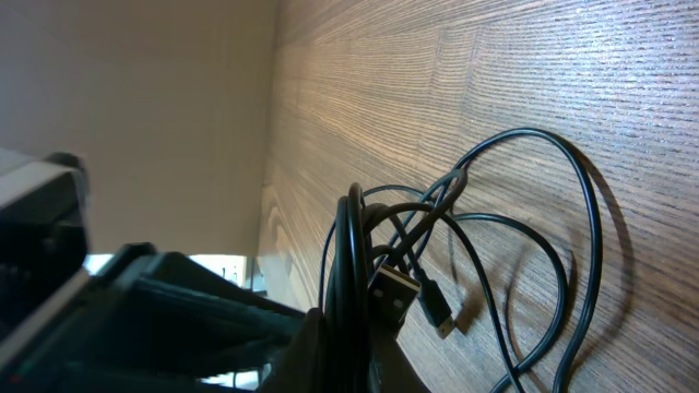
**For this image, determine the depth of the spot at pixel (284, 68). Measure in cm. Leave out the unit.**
66.0

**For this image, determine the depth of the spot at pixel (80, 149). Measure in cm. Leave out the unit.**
69.7

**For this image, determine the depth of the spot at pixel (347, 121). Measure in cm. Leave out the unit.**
37.1

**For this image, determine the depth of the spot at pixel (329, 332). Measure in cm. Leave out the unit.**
8.5

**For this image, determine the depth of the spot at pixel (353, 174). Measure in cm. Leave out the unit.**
35.6

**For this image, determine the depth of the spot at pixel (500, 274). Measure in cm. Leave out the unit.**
18.0

